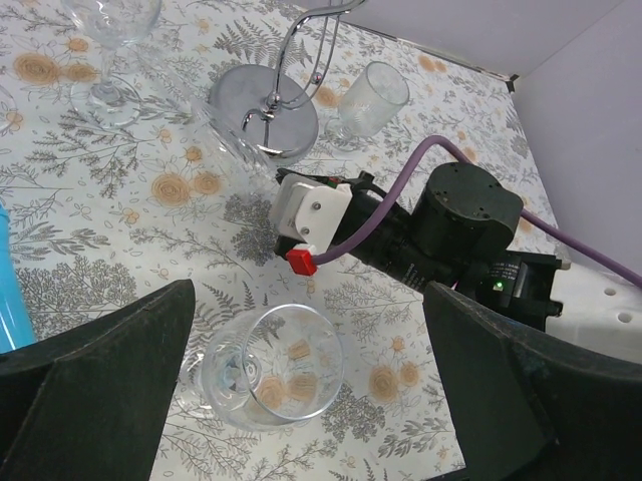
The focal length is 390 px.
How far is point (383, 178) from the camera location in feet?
1.914

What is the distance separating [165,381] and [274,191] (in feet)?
1.242

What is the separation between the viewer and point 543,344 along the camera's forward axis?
0.086m

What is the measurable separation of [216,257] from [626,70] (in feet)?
2.740

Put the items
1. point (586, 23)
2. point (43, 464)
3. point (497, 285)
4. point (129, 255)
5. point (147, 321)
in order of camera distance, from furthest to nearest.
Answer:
point (586, 23) → point (129, 255) → point (497, 285) → point (147, 321) → point (43, 464)

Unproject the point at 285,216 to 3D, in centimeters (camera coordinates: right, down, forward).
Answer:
(-1.9, -1.9, 27.6)

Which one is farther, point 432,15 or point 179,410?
point 432,15

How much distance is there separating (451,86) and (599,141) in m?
0.309

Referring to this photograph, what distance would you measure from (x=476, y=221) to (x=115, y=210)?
0.331 meters

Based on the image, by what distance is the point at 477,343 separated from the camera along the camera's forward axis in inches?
4.03

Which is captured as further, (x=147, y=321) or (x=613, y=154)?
(x=613, y=154)

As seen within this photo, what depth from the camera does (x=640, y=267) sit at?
27.02 inches

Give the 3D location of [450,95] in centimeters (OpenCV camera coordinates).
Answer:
(26.6, -28.7, 75.4)

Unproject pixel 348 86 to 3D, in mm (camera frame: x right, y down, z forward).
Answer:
(56, -250, 623)

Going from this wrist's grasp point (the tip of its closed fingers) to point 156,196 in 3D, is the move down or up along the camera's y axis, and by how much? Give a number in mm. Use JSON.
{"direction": "up", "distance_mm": 68}

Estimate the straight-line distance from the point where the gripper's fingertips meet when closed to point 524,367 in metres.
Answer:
0.083

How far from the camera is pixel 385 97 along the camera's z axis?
1.628 ft

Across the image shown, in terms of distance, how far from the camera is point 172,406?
35.1 cm

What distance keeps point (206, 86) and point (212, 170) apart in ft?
0.401

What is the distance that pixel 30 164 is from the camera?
1.206ft

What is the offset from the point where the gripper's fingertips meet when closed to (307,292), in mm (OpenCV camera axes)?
(-5, 37, 307)

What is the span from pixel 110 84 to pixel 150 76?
5.4 cm

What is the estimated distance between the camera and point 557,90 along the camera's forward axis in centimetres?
84.8

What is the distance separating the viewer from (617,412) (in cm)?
5.6

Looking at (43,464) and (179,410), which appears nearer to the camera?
(43,464)

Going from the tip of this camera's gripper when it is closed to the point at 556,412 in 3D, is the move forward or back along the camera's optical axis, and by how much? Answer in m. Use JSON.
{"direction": "back", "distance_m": 0.080}

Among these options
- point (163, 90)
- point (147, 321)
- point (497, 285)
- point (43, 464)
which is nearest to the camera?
point (43, 464)
